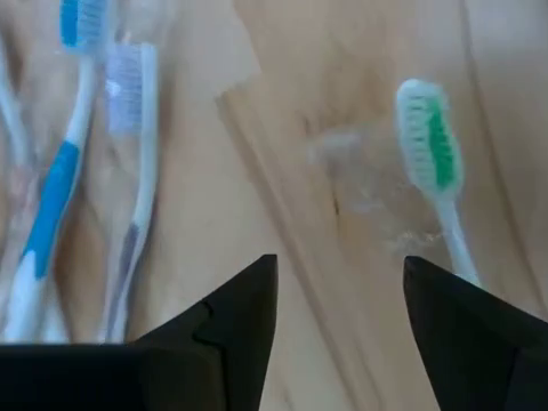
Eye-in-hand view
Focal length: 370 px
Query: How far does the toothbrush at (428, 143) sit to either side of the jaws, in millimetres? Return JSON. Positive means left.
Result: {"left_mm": -23}
